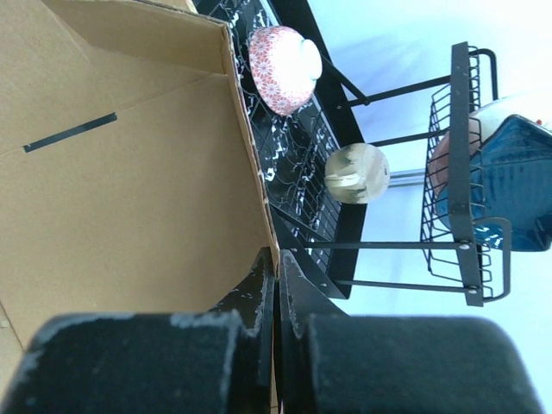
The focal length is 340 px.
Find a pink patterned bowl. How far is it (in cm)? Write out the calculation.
Position in the image: (285, 59)
Edge pixels: (285, 27), (285, 115)
Apparent size = 115 - 27 = 88 px
Physical size ~ 10.6 cm
Distance from the camera = focal length * physical size / apparent size = 340 * 10.6 / 88 = 41.0 cm
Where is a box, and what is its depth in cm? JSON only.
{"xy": [134, 209], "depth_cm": 17.9}
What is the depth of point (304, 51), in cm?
41.7
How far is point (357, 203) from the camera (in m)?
0.568
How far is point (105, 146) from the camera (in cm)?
17.3
